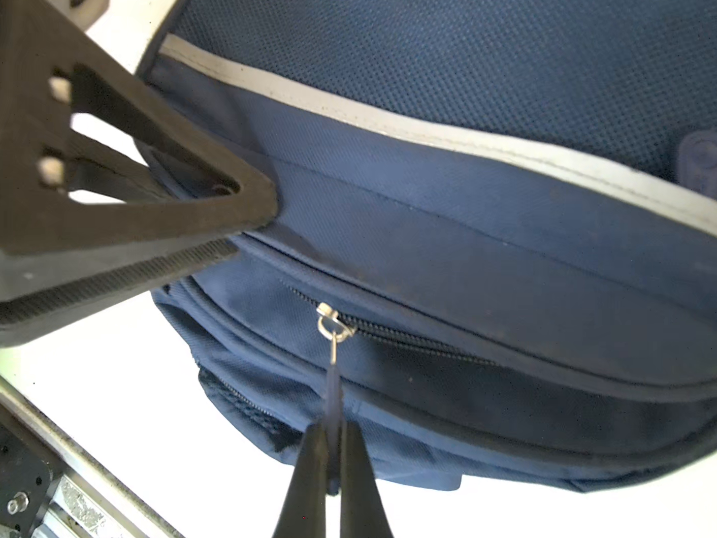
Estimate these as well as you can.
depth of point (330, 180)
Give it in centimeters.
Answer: 11.4 cm
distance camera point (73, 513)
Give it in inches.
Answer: 10.2 in
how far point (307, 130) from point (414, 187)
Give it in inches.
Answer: 1.6 in
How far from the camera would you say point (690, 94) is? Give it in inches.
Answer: 3.7 in
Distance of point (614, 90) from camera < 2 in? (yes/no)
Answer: No
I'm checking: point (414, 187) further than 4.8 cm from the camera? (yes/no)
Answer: Yes
